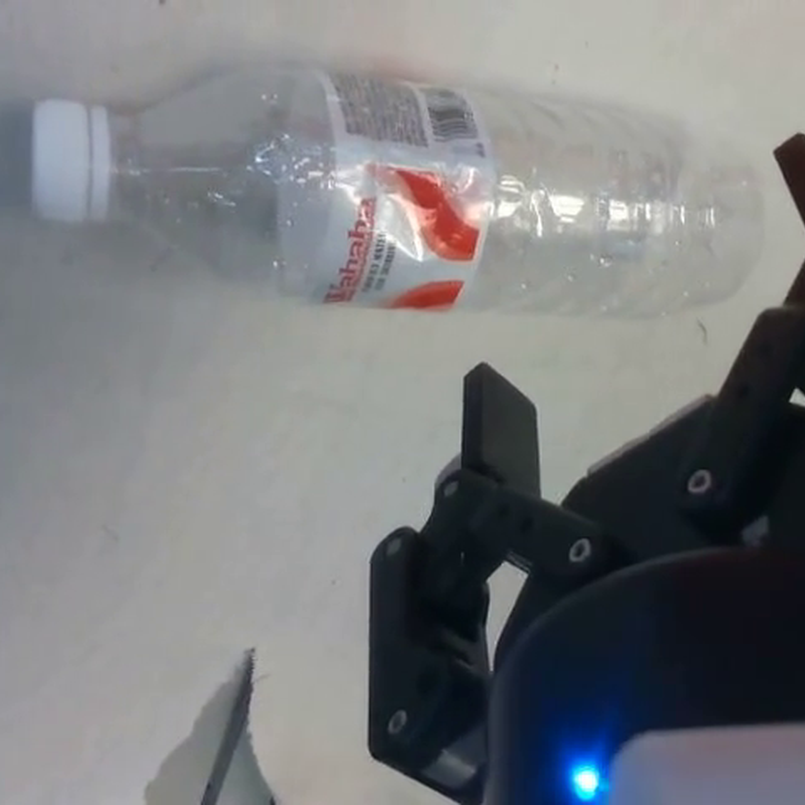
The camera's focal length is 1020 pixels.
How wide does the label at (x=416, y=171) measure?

46 millimetres

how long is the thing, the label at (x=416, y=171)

66 millimetres

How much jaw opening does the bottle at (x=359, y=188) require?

66 millimetres

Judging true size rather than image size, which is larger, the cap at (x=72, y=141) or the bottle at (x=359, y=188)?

The bottle

